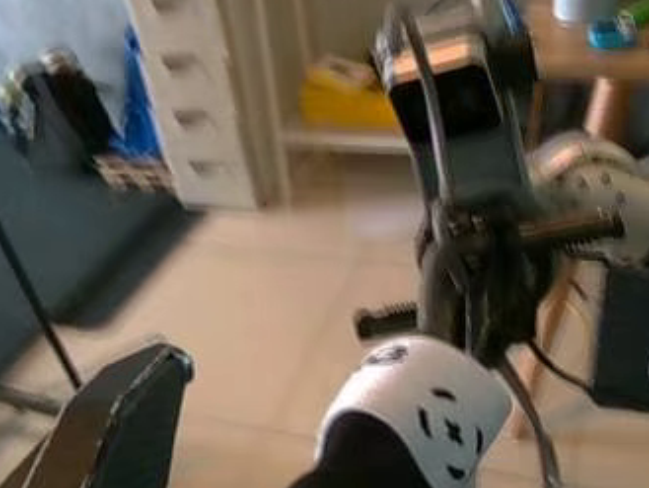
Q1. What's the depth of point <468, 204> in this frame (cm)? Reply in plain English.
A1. The depth of point <468, 204> is 36 centimeters.

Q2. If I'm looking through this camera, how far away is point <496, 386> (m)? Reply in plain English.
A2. Point <496, 386> has a depth from the camera of 0.29 meters.

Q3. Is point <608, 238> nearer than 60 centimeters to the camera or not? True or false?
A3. true

